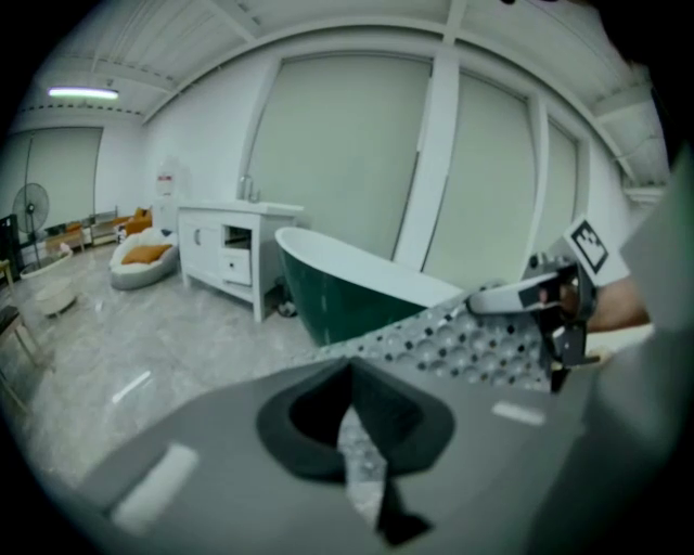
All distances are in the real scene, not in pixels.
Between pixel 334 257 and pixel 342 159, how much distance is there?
825mm

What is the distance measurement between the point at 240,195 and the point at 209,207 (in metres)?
0.59

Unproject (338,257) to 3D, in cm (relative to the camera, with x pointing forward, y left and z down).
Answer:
(117.1, 7.4, -15.5)

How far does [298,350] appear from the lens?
937 millimetres

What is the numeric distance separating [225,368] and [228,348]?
145 mm

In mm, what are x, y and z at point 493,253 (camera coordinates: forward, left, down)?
(1145, -1266, -226)

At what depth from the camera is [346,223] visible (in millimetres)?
1335

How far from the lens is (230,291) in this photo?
104.3 cm

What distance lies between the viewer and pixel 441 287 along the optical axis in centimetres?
112.7

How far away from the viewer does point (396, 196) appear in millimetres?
1195

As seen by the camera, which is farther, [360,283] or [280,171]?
[280,171]

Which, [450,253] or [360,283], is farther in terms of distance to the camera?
[450,253]

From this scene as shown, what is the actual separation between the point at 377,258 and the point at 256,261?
2.710 feet

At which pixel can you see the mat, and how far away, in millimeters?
(465,348), 143 millimeters

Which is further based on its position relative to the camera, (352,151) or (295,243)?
(352,151)

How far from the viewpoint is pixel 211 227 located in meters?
0.90

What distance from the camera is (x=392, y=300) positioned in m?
0.62

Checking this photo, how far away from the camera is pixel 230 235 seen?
38.66 inches
